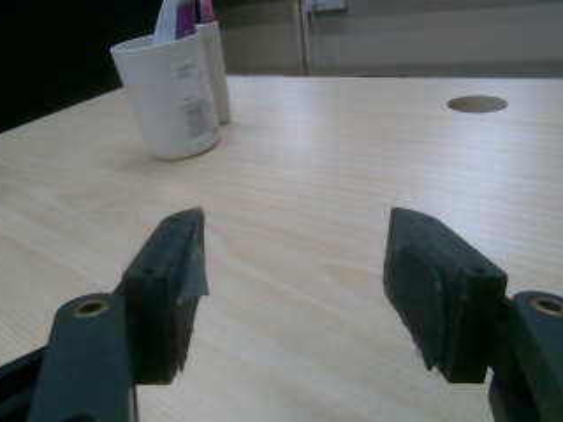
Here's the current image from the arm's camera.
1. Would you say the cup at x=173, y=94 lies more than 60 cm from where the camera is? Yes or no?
No
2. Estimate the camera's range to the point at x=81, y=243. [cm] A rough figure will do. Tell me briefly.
Roughly 25 cm from the viewpoint.
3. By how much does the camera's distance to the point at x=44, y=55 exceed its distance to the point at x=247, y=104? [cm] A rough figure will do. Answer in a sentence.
The gap is 31 cm.
